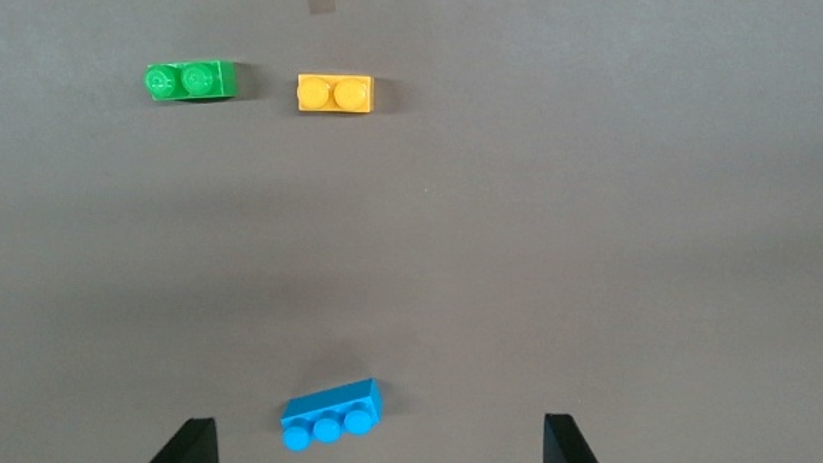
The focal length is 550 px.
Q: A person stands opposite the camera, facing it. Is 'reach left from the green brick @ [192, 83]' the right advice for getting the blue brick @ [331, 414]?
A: Yes
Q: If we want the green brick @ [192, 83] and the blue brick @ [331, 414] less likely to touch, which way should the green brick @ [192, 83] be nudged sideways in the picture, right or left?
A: Left
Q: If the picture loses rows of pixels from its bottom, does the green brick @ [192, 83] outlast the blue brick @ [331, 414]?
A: Yes
